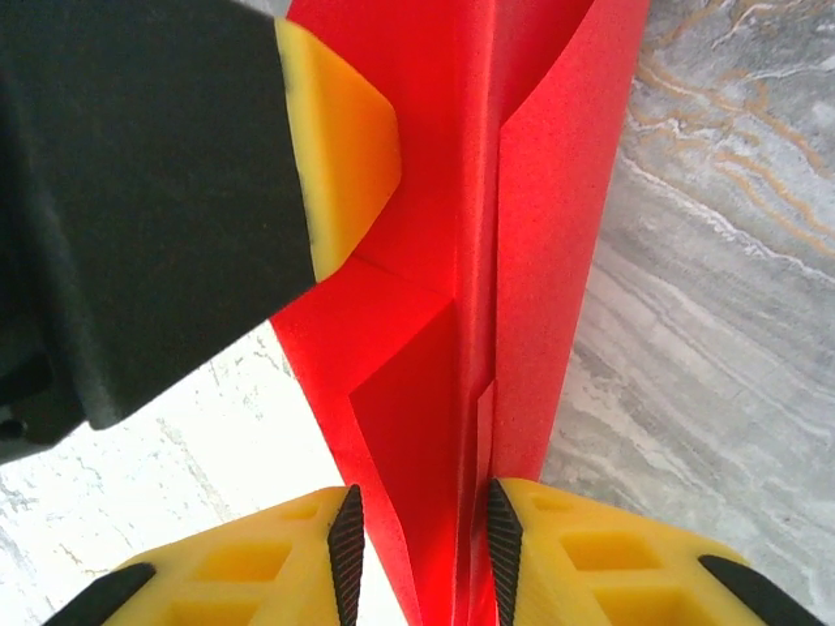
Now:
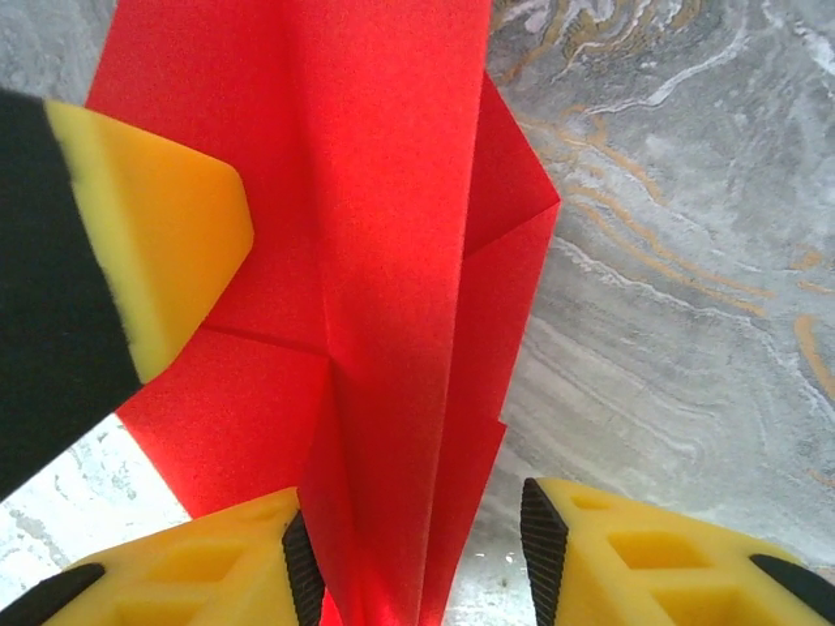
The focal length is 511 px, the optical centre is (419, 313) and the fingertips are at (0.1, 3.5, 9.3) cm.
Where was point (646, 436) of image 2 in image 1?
[776, 415]
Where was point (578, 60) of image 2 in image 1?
[745, 23]
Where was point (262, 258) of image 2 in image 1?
[406, 196]
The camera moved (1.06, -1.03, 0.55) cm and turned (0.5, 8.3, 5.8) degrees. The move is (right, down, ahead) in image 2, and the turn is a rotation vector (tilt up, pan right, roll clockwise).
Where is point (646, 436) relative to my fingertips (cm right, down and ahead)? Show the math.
Match in image 1: (776, 415)
Lens distortion: small
Corrected for the turn = (776, 415) rotated by (-0.5, -8.3, -5.8) degrees = (684, 381)
Parallax in y = 381 − 436 = -55 px
Pixels from centre = 381 − 313 = 68 px
Depth = (focal length × move down − pixels from centre × move ahead) / parallax = (511 × (-1.03) − 68 × 0.55) / (-55) = (-526.33 − 37.4) / (-55) = -563.73 / (-55) = 10.2 cm
Right of the camera = (x − centre x) × depth / focal length = (646 − 419) × 10.2 / 511 = 4.5 cm
Down from the camera = (y − centre y) × depth / focal length = (436 − 313) × 10.2 / 511 = 2.5 cm
Offset = (right, down, depth) − fingertips = (4.5, 2.5, 10.2) − (0.1, 3.5, 9.3) = (4.4, -1.0, 0.9) cm
If I closed now, would that point be between the fingertips? maybe
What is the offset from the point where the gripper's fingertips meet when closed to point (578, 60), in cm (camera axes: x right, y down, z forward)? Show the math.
Match in image 1: (745, 23)
Lens distortion: small
Corrected for the turn = (745, 23) rotated by (-0.5, -8.3, -5.8) degrees = (621, 24)
Parallax in x = 621 − 578 = 43 px
Pixels from centre = 621 − 419 = 202 px
Depth = (focal length × move right − pixels from centre × move ahead) / parallax = (511 × 1.06 − 202 × 0.55) / 43 = (541.66 − 111.1) / 43 = 430.56 / 43 = 10.0 cm
Right of the camera = (x − centre x) × depth / focal length = (578 − 419) × 10.0 / 511 = 3.1 cm
Down from the camera = (y − centre y) × depth / focal length = (60 − 313) × 10.0 / 511 = -5.0 cm
Offset = (right, down, depth) − fingertips = (3.1, -5.0, 10.0) − (0.1, 3.5, 9.3) = (3.0, -8.5, 0.7) cm
If I closed now, would that point be between the fingertips? no
